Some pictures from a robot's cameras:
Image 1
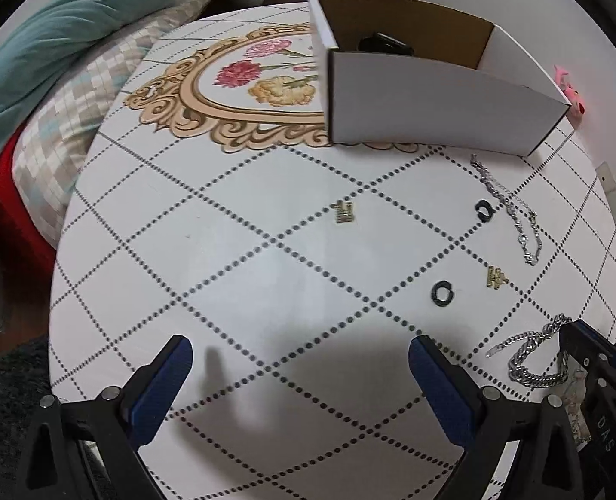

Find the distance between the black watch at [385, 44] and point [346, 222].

6.4in

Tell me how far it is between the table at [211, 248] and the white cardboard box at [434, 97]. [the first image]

6.1in

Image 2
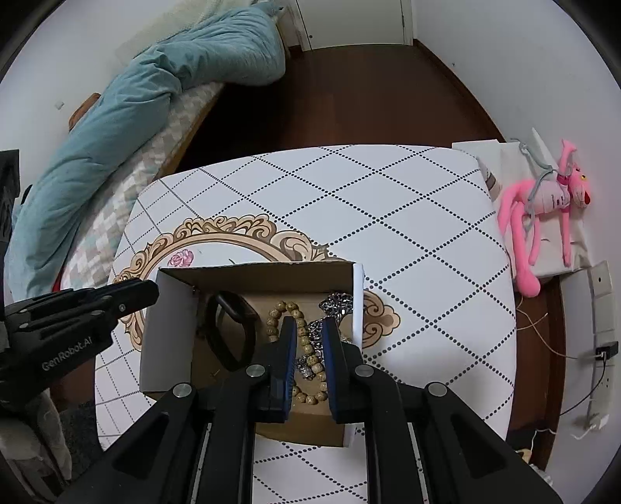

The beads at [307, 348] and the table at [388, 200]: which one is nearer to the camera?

the beads

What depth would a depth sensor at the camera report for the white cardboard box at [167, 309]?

7.8in

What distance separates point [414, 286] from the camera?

8.0in

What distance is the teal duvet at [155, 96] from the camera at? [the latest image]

14.2in

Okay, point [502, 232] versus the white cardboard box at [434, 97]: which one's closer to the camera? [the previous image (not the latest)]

the white cardboard box at [434, 97]

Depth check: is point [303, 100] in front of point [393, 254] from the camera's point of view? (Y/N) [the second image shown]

N

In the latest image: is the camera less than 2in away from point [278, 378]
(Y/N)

N

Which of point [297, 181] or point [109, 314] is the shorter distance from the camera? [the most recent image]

point [109, 314]

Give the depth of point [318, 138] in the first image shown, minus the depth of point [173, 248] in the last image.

-4.8in

